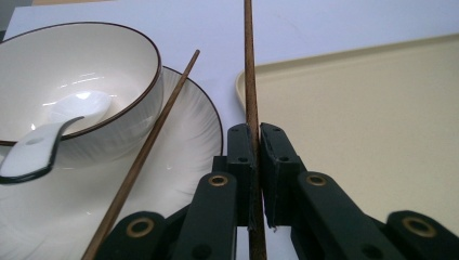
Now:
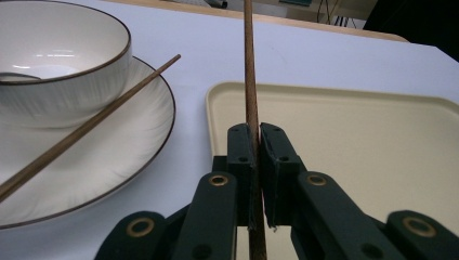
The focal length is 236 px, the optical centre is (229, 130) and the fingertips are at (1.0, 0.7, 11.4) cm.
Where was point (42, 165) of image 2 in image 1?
[120, 206]
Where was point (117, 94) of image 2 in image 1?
[158, 111]
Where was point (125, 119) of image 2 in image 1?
[167, 132]
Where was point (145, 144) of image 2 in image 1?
[198, 154]
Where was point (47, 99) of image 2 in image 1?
[104, 138]
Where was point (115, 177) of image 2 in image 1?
[182, 196]
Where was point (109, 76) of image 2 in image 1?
[154, 98]
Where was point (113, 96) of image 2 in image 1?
[156, 115]
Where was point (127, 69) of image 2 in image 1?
[164, 84]
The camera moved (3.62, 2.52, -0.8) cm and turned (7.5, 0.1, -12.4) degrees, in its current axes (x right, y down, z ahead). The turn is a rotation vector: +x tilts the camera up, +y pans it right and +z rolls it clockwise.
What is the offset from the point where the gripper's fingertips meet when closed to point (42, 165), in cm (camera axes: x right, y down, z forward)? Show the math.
Same point in image 1: (120, 206)
Lens distortion: small
Without the rotation = (120, 206) rotated by (-7.5, -0.1, 12.4) degrees = (97, 215)
Parallax in x = 97 - 42 = 55 px
Pixels from centre = 97 - 229 = -132 px
Depth = (focal length * move right - pixels from centre * move ahead) / parallax = (236 * 3.62 - (-132) * (-0.8)) / 55 = (854.32 - 105.6) / 55 = 748.72 / 55 = 13.6 cm
Right of the camera = (x - centre x) * depth / focal length = (42 - 229) * 13.6 / 236 = -10.8 cm
Down from the camera = (y - centre y) * depth / focal length = (165 - 130) * 13.6 / 236 = 2.0 cm
Offset = (right, down, depth) - fingertips = (-10.8, 2.0, 13.6) - (1.0, 0.7, 11.4) = (-11.8, 1.3, 2.2) cm
Between the fingers? no
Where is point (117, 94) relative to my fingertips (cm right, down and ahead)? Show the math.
Same point in image 1: (158, 111)
Lens distortion: small
Without the rotation = (158, 111) rotated by (-7.5, -0.1, 12.4) degrees = (160, 127)
Parallax in x = 160 - 117 = 43 px
Pixels from centre = 160 - 229 = -69 px
Depth = (focal length * move right - pixels from centre * move ahead) / parallax = (236 * 3.62 - (-69) * (-0.8)) / 43 = (854.32 - 55.2) / 43 = 799.12 / 43 = 18.6 cm
Right of the camera = (x - centre x) * depth / focal length = (117 - 229) * 18.6 / 236 = -8.8 cm
Down from the camera = (y - centre y) * depth / focal length = (94 - 130) * 18.6 / 236 = -2.8 cm
Offset = (right, down, depth) - fingertips = (-8.8, -2.8, 18.6) - (1.0, 0.7, 11.4) = (-9.8, -3.5, 7.2) cm
Between the fingers? no
